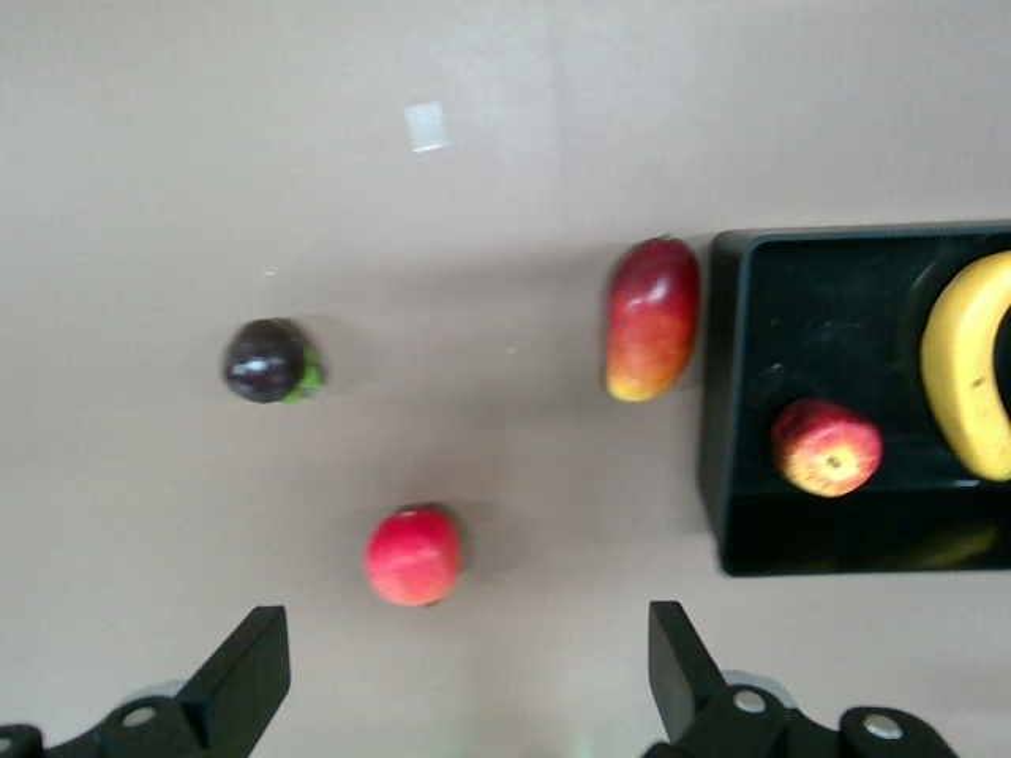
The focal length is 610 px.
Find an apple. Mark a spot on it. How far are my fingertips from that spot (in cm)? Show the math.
Where the fingertips would meet: at (471, 617), depth ≈ 16.4 cm
Apple: at (826, 449), depth ≈ 43.3 cm
Ahead = object depth - fingertip depth = 43.3 - 16.4 = 26.9 cm
Right of the fingertips ≈ 23.5 cm
Down from the fingertips ≈ -1.7 cm
Total distance = sqrt(ahead^2 + right^2 + down^2) = sqrt(26.9^2 + 23.5^2 + (-1.7)^2) = 35.8 cm
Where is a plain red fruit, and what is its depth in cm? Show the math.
Pixel: (413, 556)
Edges: (413, 509), (413, 605)
Apparent span = 605 - 509 = 96 px
True span ≈ 7.6 cm
Depth = focal length * true span / apparent span = 610 * 7.6 / 96 = 48.3 cm
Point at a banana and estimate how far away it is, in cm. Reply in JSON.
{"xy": [959, 335], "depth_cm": 43.5}
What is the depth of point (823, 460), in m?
0.434
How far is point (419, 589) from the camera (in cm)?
48.6
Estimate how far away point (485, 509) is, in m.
0.532
